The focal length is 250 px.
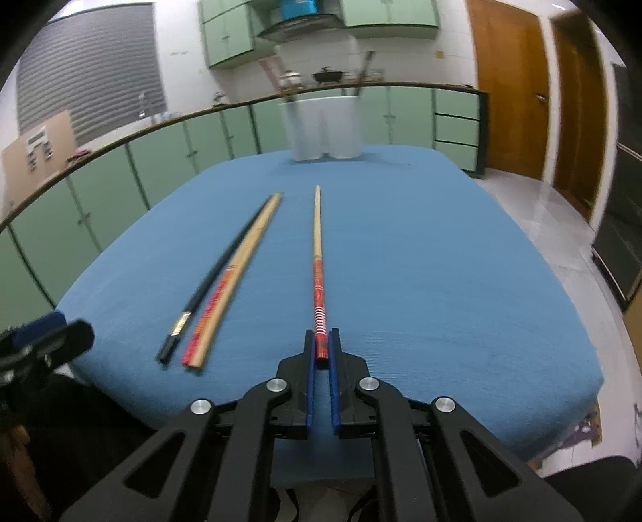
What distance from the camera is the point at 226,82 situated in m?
2.14

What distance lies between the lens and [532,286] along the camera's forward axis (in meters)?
0.14

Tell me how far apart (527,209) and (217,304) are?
1.94m

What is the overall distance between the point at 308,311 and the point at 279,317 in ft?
0.06

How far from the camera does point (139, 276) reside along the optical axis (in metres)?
0.21

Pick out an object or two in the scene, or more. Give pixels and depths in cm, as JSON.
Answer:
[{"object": "blue table", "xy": [441, 281], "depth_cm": 15.5}, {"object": "black chopstick", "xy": [213, 277], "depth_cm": 18.4}]

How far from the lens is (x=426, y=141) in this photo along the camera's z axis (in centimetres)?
169.2

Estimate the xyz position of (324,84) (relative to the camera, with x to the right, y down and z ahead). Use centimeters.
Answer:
(3.1, -179.7, 183.9)

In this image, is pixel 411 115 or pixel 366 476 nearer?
pixel 366 476

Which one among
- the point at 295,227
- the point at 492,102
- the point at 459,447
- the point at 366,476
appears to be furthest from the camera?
the point at 492,102

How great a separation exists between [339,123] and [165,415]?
1.554ft

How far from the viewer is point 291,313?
151 mm

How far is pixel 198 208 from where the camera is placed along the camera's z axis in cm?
33.1

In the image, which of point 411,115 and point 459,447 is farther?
point 411,115

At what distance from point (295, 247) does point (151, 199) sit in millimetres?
1590

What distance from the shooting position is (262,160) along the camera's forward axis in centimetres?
50.6

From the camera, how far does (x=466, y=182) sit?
301 millimetres

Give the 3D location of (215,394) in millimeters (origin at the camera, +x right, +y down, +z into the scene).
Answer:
(-56, 64, 111)
